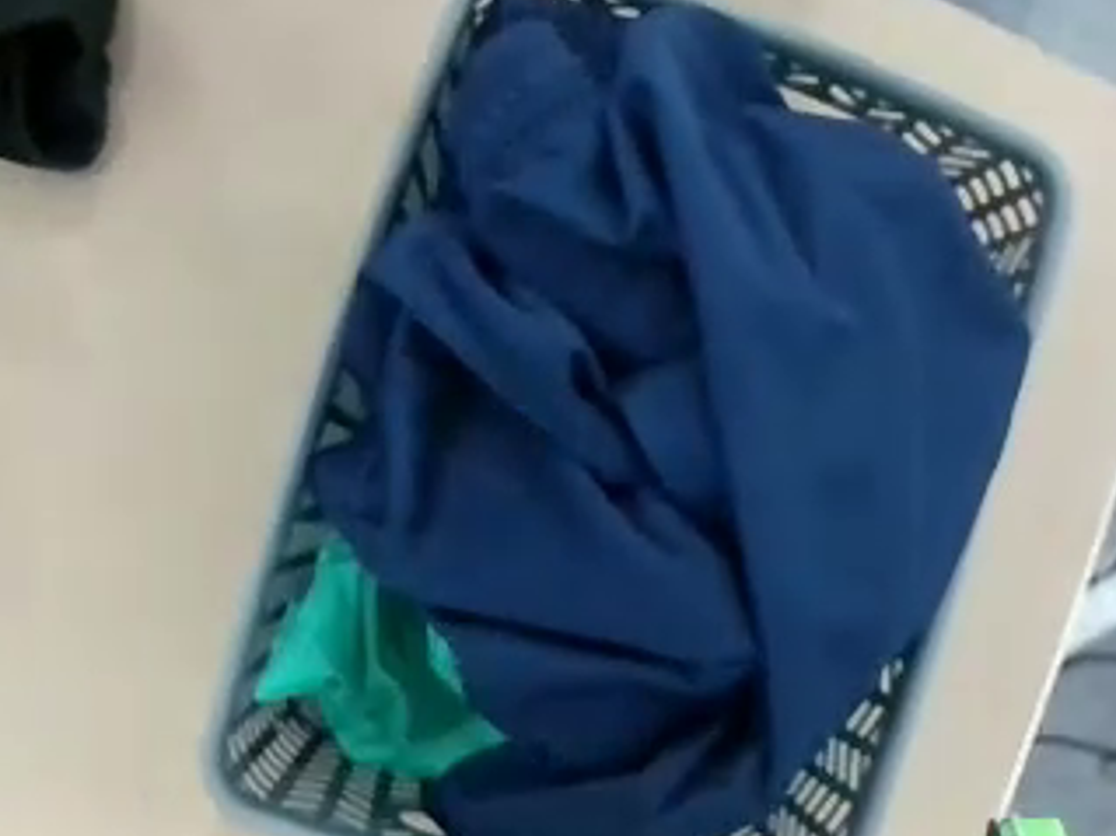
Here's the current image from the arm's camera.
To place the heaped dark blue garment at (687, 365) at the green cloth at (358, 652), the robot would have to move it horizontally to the left in the image.
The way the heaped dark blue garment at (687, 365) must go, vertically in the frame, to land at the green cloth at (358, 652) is down.
